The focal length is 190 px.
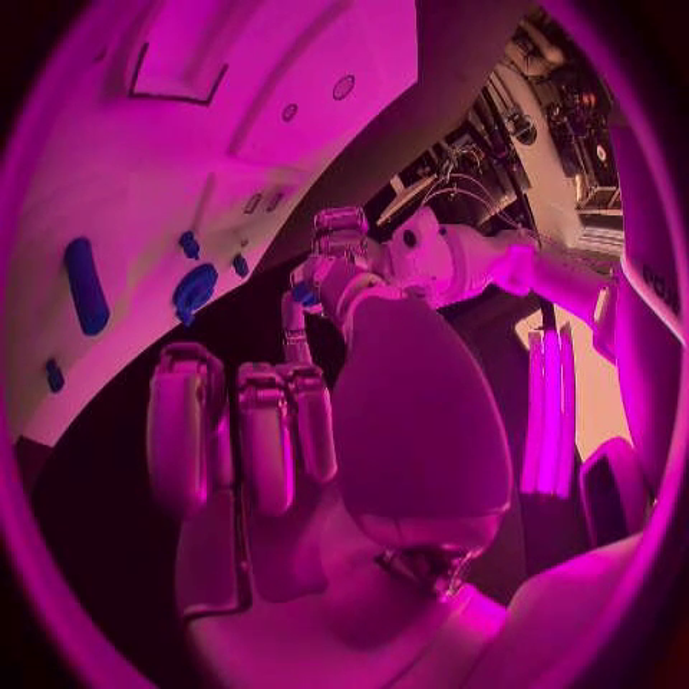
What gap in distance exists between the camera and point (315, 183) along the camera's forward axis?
0.780 feet

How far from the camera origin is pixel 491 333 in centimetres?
247.6

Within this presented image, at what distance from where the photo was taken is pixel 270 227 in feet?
0.840

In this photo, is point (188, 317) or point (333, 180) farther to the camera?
point (333, 180)

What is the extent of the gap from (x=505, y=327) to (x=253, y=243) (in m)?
3.486

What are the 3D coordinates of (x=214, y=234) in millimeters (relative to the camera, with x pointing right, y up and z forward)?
(-123, 88, 158)

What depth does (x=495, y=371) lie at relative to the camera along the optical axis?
88.81 inches

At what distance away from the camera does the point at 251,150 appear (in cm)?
10.6

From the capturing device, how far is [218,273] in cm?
23.6

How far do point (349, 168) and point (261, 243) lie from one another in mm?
175

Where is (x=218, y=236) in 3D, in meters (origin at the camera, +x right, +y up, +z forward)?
(-0.124, 0.090, 0.167)

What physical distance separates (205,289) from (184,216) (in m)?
0.105

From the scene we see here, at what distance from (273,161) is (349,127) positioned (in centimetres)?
9.5

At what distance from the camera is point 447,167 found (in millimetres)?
1045

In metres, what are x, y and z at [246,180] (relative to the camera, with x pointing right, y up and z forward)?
(-0.079, 0.112, 0.131)

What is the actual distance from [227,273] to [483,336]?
329.8 cm

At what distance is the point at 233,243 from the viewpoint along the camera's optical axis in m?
0.205

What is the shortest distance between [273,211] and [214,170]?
127 millimetres

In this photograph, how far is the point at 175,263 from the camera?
0.459ft
